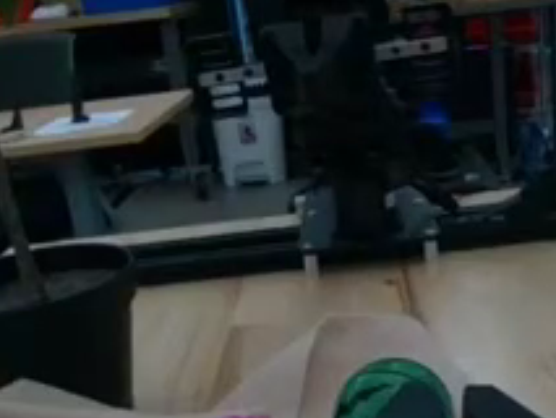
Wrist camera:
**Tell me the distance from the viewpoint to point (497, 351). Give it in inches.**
Somewhere near 21.6 in.

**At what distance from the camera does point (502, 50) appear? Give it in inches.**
Roughly 138.0 in.

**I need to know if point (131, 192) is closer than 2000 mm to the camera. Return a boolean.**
false

